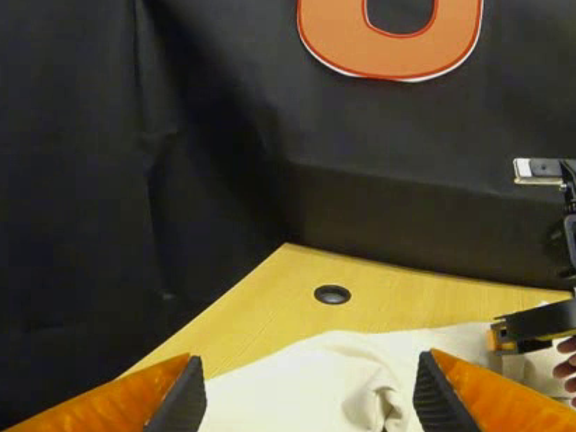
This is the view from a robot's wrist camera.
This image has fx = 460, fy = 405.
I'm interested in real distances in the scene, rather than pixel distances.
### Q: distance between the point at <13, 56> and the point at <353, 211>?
It comes to 57.9 cm.

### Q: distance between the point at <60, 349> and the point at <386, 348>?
It comes to 54.0 cm.

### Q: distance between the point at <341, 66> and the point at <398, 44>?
It comes to 9.0 cm.

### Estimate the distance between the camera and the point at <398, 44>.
It's 55.7 cm away.

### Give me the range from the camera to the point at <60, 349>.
I'd estimate 66.9 cm.

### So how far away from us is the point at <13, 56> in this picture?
The camera is 52.5 cm from the point at <13, 56>.

